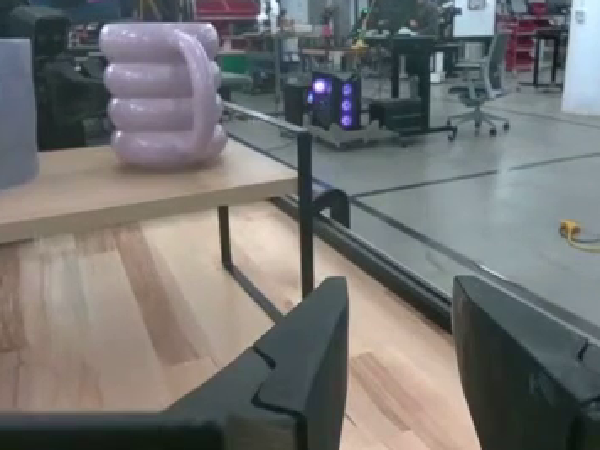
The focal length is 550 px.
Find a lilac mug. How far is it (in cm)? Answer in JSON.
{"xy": [164, 78], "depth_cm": 38.7}
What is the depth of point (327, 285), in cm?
9.8
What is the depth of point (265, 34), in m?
4.782
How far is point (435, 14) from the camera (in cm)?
458.2
